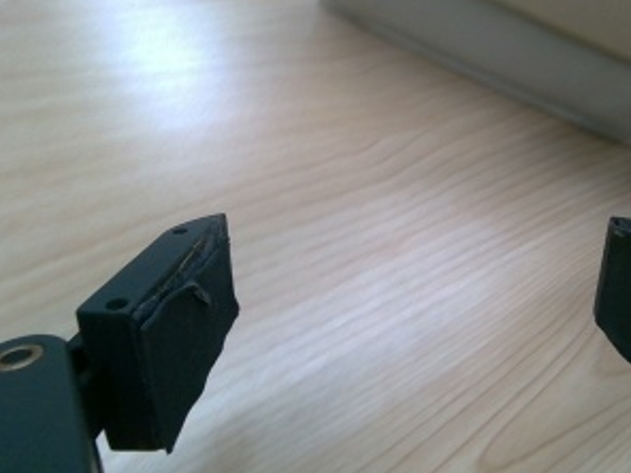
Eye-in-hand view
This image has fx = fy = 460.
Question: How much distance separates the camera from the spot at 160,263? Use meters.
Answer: Close to 0.082 m.

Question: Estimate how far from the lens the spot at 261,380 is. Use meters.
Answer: 0.141 m, roughly.

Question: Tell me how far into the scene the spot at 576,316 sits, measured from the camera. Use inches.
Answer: 6.5 in, roughly.

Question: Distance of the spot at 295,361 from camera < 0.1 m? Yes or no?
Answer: no

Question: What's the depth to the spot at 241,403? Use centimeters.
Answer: Its depth is about 13.6 cm.

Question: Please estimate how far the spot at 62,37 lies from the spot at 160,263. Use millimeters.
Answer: I'd say 200 mm.

